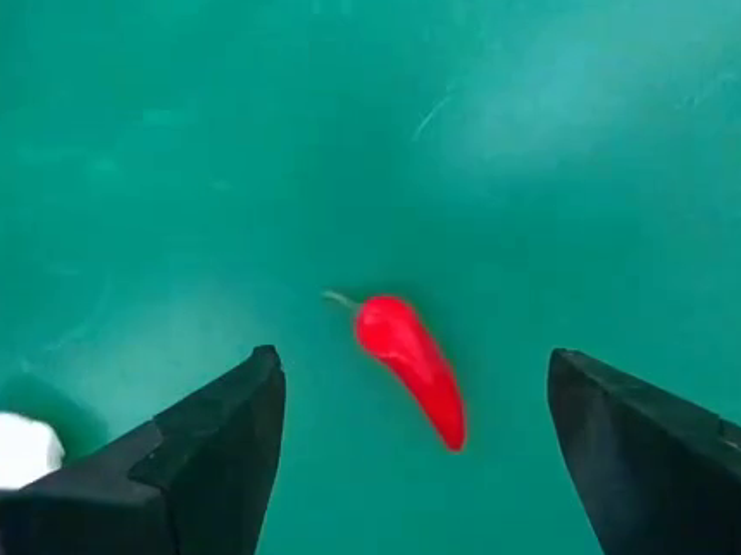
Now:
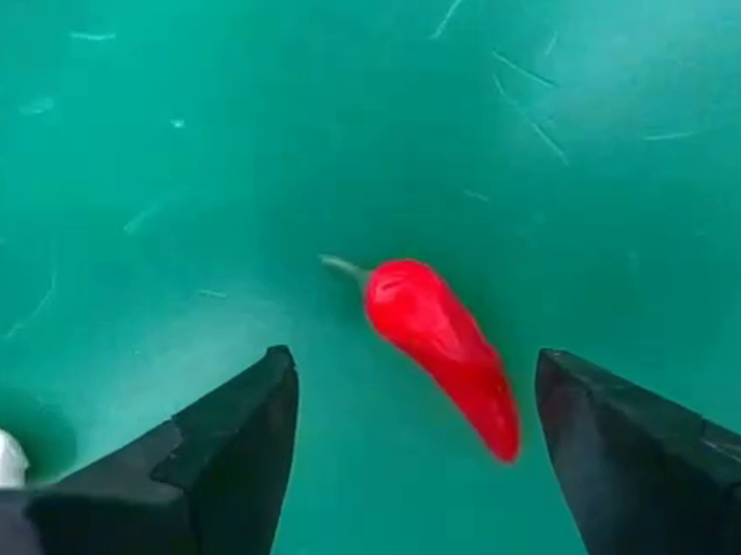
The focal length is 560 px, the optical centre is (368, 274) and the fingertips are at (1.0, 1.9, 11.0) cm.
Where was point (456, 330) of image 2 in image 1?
[422, 347]
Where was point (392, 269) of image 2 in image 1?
[376, 303]
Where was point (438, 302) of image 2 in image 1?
[409, 327]
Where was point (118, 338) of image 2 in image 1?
[150, 348]
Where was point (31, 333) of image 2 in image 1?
[76, 343]
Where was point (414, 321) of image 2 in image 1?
[390, 342]
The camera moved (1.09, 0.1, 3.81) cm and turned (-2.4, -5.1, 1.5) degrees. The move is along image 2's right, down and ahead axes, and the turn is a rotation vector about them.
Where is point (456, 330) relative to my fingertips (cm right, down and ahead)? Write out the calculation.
In image 1: (422, 347)
Lens distortion: small
With the camera's turn undone = (422, 347) rotated by (2.4, 5.1, -1.5) degrees = (474, 322)
Parallax in x = 474 - 456 = 18 px
Pixels from centre = 474 - 368 = 106 px
Depth = (focal length * move right - pixels from centre * move ahead) / parallax = (560 * 1.09 - 106 * 3.81) / 18 = (610.4 - 403.86) / 18 = 206.54 / 18 = 11.5 cm
Right of the camera = (x - centre x) * depth / focal length = (456 - 368) * 11.5 / 560 = 1.8 cm
Down from the camera = (y - centre y) * depth / focal length = (330 - 274) * 11.5 / 560 = 1.1 cm
Offset = (right, down, depth) - fingertips = (1.8, 1.1, 11.5) - (1.0, 1.9, 11.0) = (0.8, -0.8, 0.5) cm
Between the fingers? maybe
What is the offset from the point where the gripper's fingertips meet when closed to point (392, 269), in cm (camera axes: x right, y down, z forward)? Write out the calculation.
In image 1: (376, 303)
Lens distortion: small
With the camera's turn undone = (376, 303) rotated by (2.4, 5.1, -1.5) degrees = (426, 279)
Parallax in x = 426 - 392 = 34 px
Pixels from centre = 426 - 368 = 58 px
Depth = (focal length * move right - pixels from centre * move ahead) / parallax = (560 * 1.09 - 58 * 3.81) / 34 = (610.4 - 220.98) / 34 = 389.42 / 34 = 11.5 cm
Right of the camera = (x - centre x) * depth / focal length = (392 - 368) * 11.5 / 560 = 0.5 cm
Down from the camera = (y - centre y) * depth / focal length = (269 - 274) * 11.5 / 560 = -0.1 cm
Offset = (right, down, depth) - fingertips = (0.5, -0.1, 11.5) - (1.0, 1.9, 11.0) = (-0.5, -2.0, 0.5) cm
Between the fingers? maybe
